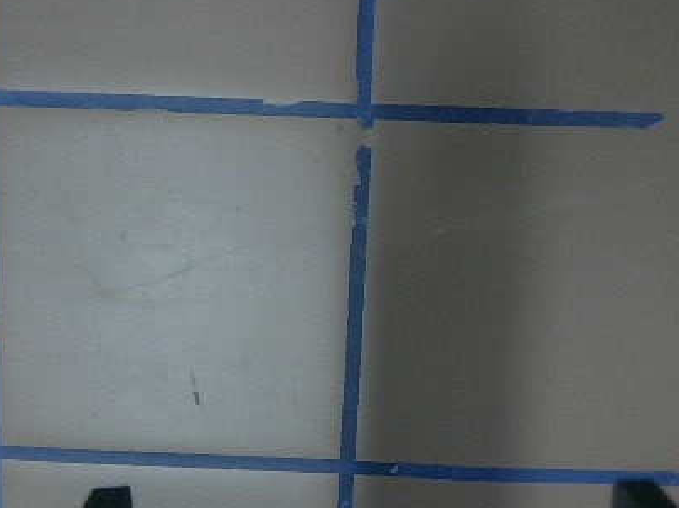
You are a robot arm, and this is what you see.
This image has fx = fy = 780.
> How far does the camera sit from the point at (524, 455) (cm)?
53.6
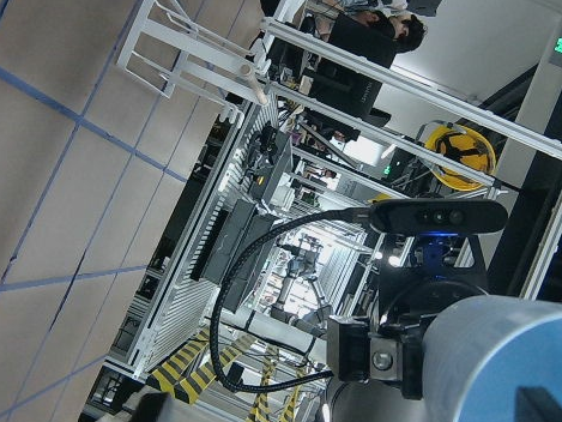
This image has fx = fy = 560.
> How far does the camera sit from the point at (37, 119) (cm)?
63.8
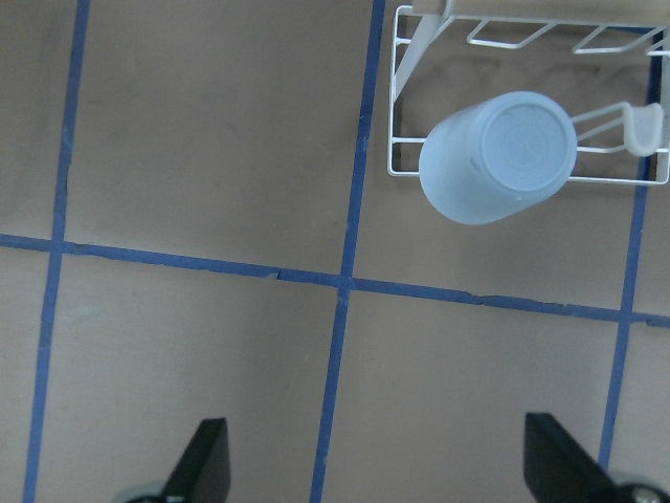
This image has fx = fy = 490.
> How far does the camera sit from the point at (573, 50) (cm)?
39.8
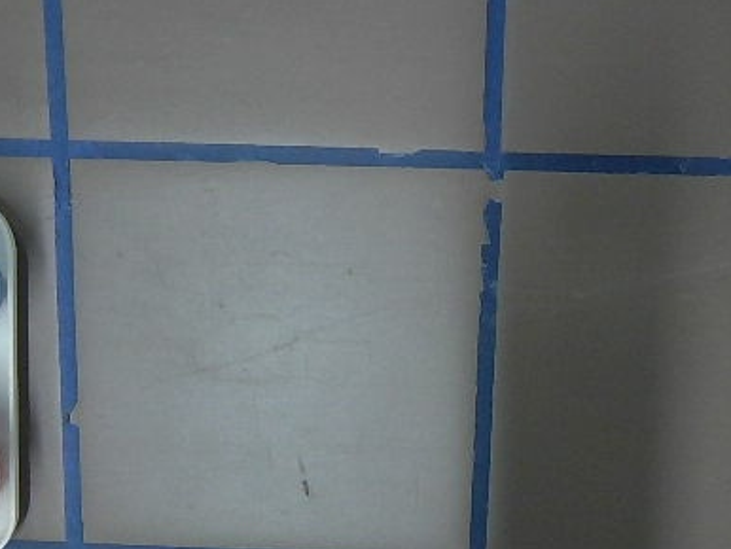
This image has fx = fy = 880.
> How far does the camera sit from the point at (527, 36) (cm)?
46.8
